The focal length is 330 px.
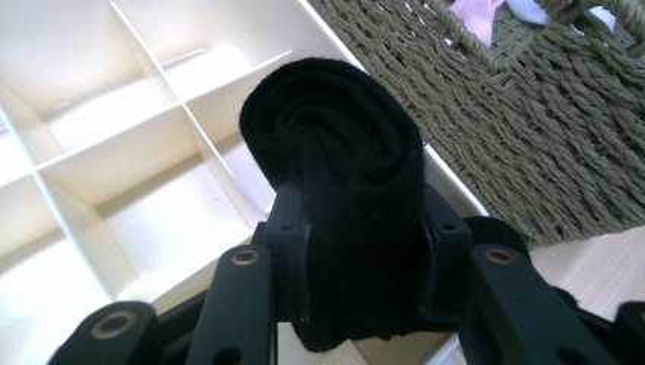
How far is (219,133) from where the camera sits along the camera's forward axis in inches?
6.95

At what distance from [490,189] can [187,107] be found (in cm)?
16.8

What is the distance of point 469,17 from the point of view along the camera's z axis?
0.711 feet

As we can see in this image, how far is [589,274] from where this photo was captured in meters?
0.206

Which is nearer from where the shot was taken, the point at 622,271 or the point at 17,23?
the point at 17,23

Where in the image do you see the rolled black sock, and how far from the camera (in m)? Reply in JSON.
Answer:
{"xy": [335, 152], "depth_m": 0.086}

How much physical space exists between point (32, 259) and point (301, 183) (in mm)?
142

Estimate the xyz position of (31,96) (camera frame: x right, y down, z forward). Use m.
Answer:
(-0.141, -0.042, 0.158)

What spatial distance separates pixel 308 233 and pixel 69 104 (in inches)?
6.71

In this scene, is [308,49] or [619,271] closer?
[308,49]

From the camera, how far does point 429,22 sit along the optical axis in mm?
168

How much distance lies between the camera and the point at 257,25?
16.9 cm

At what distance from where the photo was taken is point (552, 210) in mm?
167

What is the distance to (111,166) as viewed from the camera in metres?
0.141

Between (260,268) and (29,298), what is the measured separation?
141 millimetres

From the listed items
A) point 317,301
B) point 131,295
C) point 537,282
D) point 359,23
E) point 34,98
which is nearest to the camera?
point 537,282

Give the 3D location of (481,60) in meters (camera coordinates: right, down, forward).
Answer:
(0.075, -0.058, 0.156)

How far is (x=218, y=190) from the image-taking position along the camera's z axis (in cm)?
17.5
